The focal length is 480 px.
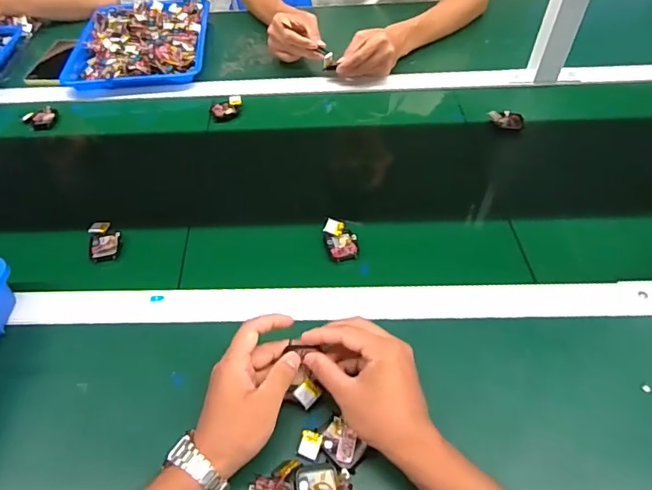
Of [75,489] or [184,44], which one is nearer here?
[75,489]

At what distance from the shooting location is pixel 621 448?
1.497 feet

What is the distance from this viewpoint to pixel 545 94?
2.798 ft

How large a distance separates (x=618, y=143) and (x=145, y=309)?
78.4cm

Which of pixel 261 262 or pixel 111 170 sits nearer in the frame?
pixel 261 262

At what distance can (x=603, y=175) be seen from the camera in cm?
85.6

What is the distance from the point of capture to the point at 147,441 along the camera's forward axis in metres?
0.456

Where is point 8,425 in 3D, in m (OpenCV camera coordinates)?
(-0.303, 0.171, 0.449)

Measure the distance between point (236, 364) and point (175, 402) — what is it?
4.37 inches

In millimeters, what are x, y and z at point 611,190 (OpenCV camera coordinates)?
(487, -97, 857)

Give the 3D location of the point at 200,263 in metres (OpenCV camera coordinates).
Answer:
(-0.163, 0.022, 0.608)

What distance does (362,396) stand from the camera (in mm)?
400

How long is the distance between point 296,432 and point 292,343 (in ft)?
0.256

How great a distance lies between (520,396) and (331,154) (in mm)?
904

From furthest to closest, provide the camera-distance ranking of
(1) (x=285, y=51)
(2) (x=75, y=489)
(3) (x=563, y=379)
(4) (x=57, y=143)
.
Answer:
(4) (x=57, y=143)
(1) (x=285, y=51)
(3) (x=563, y=379)
(2) (x=75, y=489)

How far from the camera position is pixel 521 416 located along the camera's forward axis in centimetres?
47.2

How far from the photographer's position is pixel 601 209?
0.877 m

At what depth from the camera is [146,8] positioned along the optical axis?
3.013 ft

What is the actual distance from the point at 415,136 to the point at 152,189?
2.443ft

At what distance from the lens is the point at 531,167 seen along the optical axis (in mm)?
925

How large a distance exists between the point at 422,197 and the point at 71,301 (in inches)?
34.07

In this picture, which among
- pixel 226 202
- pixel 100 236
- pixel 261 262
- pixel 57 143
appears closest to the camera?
pixel 100 236

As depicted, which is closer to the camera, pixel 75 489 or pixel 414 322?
pixel 75 489
